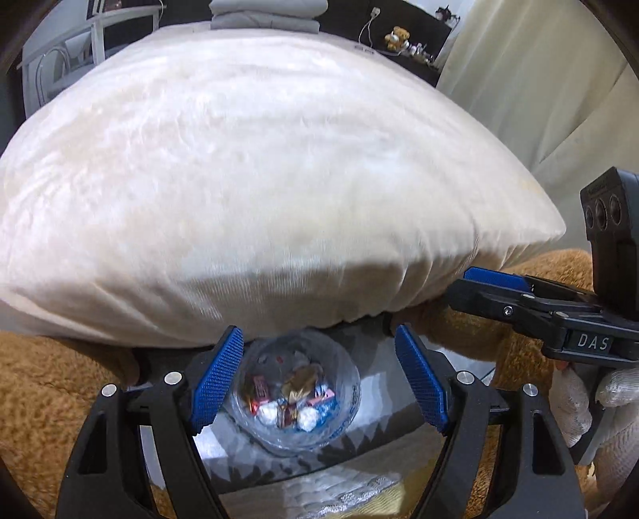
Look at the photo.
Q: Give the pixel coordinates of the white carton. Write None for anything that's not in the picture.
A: None
